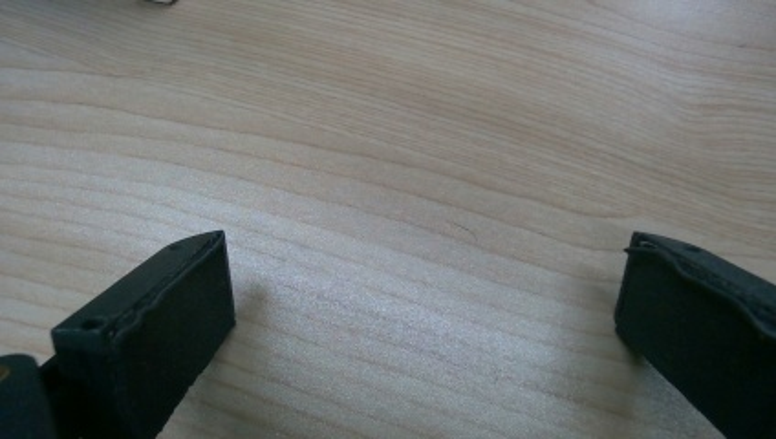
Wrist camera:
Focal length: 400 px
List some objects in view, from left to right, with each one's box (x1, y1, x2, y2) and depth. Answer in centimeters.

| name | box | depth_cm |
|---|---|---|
| small metal object | [0, 230, 234, 439] | 5.9 |
| small metal object | [615, 232, 776, 439] | 7.0 |

